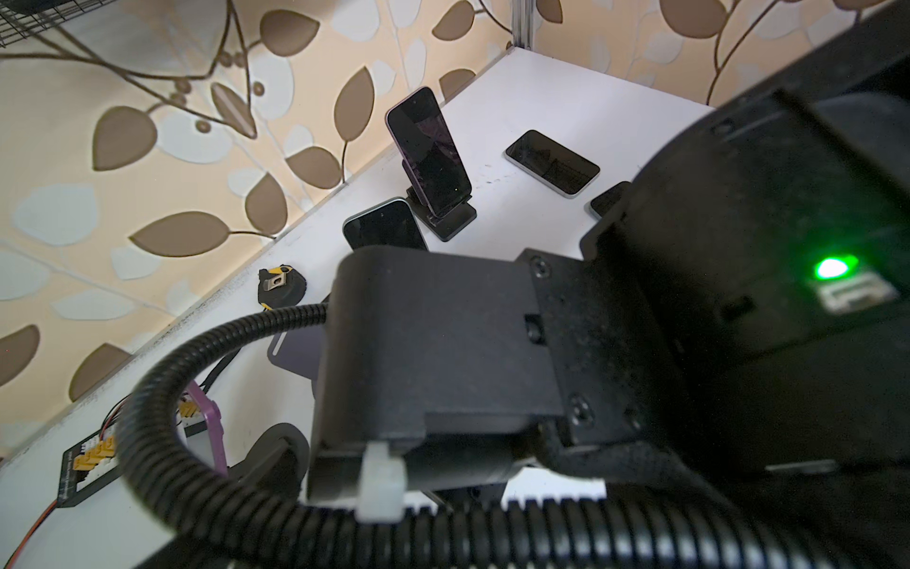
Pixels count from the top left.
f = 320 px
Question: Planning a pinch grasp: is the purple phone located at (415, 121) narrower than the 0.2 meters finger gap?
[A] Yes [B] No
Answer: [A]

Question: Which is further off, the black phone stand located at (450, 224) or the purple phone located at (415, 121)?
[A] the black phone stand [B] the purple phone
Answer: [A]

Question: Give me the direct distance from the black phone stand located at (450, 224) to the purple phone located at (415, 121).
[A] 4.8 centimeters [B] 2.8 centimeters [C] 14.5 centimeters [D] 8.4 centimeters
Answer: [C]

